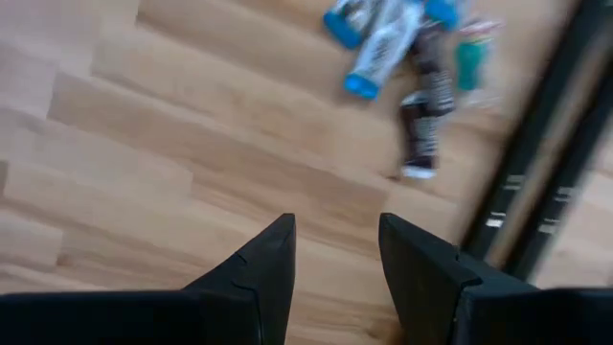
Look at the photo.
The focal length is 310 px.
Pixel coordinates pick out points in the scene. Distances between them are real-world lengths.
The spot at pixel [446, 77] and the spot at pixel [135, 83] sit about 25.4 centimetres from each other.
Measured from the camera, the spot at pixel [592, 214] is 31.1 centimetres away.
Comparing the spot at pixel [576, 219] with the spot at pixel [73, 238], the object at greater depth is the spot at pixel [576, 219].
